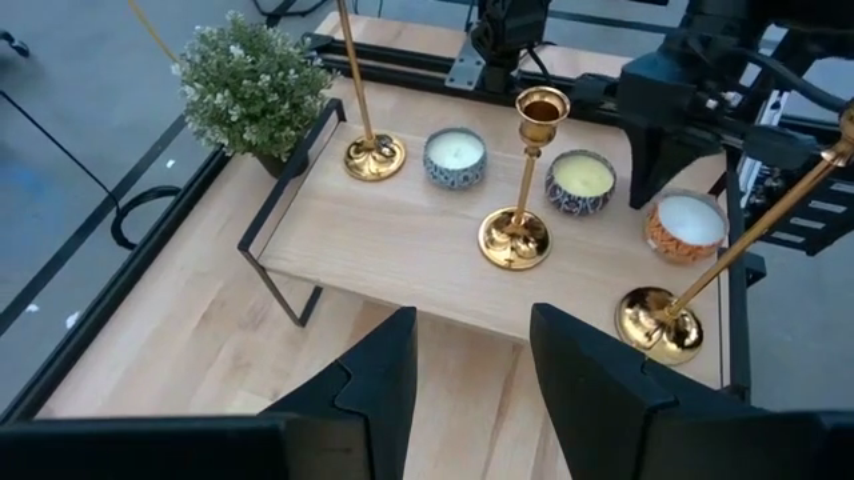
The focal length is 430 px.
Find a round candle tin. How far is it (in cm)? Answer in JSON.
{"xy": [455, 159], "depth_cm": 41.9}
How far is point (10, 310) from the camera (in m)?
1.573
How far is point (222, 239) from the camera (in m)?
0.603
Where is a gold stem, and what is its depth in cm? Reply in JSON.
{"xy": [356, 72], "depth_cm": 37.5}
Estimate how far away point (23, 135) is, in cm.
210.1
